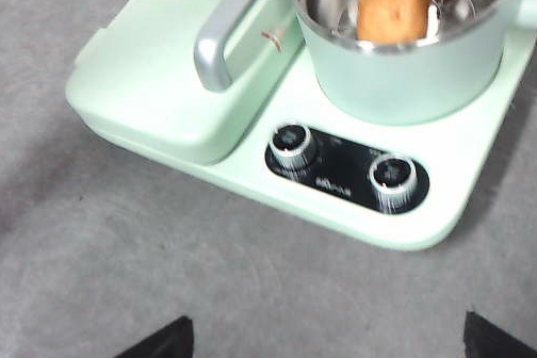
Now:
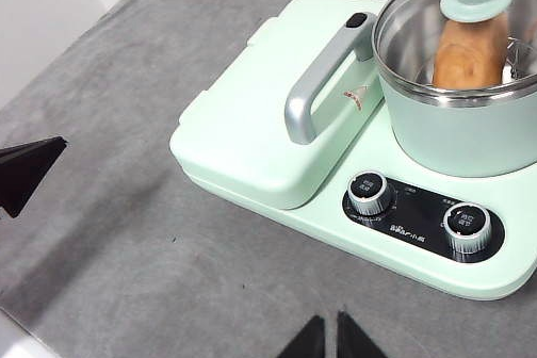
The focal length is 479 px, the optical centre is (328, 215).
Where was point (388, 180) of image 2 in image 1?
[312, 131]
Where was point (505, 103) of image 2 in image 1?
[431, 50]
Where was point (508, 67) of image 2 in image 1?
[434, 7]
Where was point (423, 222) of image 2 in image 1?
[349, 174]
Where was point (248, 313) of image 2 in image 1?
[170, 275]
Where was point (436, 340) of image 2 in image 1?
[364, 291]
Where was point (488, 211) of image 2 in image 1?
[414, 163]
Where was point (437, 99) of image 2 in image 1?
[361, 46]
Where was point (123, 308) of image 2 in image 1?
[28, 276]
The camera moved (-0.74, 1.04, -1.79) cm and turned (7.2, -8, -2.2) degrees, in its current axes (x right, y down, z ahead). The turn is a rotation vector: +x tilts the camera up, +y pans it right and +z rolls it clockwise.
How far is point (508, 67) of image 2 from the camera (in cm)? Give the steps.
Match in image 1: (434, 7)
Lens distortion: small
With the camera's turn undone = (434, 7) rotated by (-7.2, 8, 2.2) degrees = (507, 74)
Disparity in y = 74 − 67 = 7 px, too small to triangulate
Depth ≈ 37.6 cm
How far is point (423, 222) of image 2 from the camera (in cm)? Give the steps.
Match in image 1: (349, 174)
Lens distortion: small
With the camera's turn undone = (349, 174) rotated by (-7.2, 8, 2.2) degrees = (417, 236)
Disparity in y = 236 − 222 = 14 px
Pixels from centre = 236 − 215 = 21 px
Depth = (focal length × move down − pixels from centre × move ahead) / disparity = (479 × 1.04 − 21 × (-1.79)) / 14 = (498.16 − (-37.59)) / 14 = 535.75 / 14 = 38.3 cm
